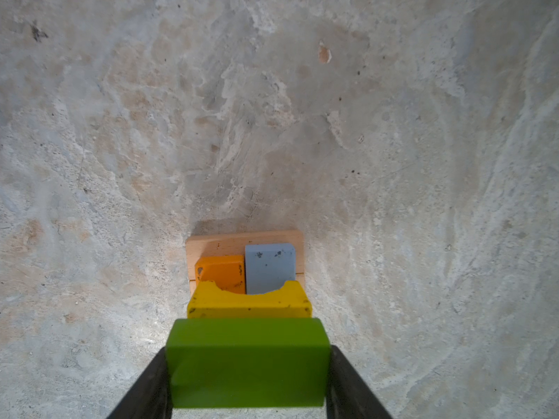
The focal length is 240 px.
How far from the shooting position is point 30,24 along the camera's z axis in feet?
0.430

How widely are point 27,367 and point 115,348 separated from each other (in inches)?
2.70

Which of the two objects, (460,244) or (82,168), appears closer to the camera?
(82,168)

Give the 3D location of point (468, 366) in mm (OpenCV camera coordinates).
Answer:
(142, 112, 193)

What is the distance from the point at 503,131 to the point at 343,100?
108 millimetres

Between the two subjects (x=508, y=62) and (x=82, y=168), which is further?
(x=508, y=62)

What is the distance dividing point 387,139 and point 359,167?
2.5cm

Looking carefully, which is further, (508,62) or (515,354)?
(515,354)

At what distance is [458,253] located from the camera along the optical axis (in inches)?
7.19

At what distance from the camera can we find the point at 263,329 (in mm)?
90

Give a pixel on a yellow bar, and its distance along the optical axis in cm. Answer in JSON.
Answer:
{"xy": [249, 304], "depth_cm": 10.4}

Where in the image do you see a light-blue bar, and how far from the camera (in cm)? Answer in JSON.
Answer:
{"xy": [268, 266], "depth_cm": 13.5}

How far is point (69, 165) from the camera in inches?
5.51

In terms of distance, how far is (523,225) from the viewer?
18.7cm

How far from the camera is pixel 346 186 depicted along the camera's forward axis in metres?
0.167

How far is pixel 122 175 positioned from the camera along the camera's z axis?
0.145 m

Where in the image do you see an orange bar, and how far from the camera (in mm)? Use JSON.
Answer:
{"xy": [219, 270], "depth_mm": 131}

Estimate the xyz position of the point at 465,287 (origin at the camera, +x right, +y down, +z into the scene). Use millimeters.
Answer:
(132, 54, 186)

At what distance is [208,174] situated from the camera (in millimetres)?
153

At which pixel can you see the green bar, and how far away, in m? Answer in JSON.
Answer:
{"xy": [247, 355], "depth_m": 0.082}

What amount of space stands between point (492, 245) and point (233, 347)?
19.7 cm
